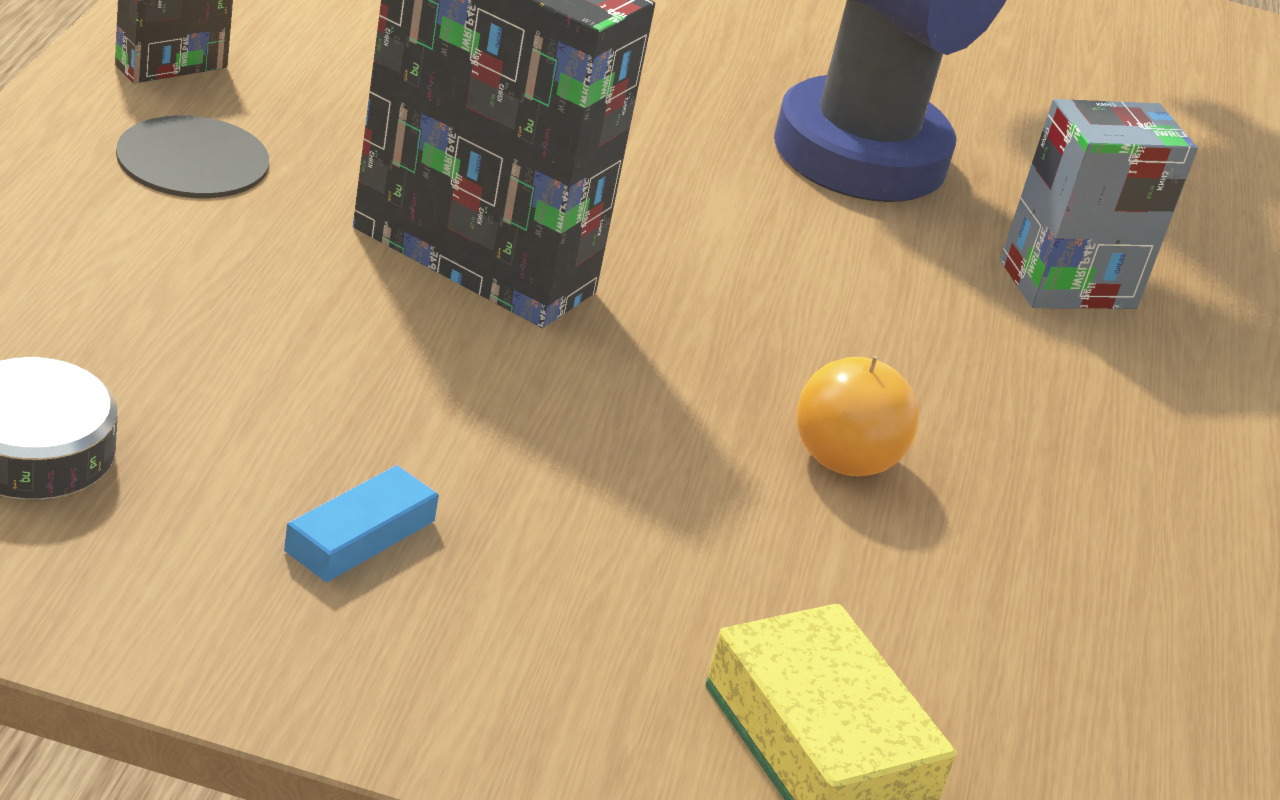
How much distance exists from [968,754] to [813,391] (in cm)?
24.4

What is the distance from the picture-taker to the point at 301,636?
1.078 m

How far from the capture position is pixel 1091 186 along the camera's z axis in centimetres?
140.8

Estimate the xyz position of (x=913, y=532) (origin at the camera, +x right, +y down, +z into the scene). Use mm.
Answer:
(154, 75, 1237)

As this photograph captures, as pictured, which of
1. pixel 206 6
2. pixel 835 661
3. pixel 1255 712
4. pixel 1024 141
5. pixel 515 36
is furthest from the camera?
pixel 1024 141

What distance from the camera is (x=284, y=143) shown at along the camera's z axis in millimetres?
1455

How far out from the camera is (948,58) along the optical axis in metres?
1.750

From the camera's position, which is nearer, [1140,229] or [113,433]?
[113,433]

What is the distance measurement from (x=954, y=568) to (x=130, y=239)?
532 mm

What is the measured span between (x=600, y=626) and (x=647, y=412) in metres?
0.195

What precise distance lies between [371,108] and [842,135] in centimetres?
36.5

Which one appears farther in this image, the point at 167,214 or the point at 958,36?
the point at 958,36

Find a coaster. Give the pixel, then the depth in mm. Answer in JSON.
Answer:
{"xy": [192, 156], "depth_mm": 1413}

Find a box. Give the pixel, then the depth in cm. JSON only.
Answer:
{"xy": [501, 141], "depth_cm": 128.9}

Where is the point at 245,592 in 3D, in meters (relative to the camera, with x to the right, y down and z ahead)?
(-0.197, 0.096, 1.096)

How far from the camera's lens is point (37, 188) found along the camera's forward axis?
1.357 meters

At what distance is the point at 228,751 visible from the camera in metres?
1.009

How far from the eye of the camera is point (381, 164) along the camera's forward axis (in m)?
1.349

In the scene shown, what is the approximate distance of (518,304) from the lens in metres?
1.335
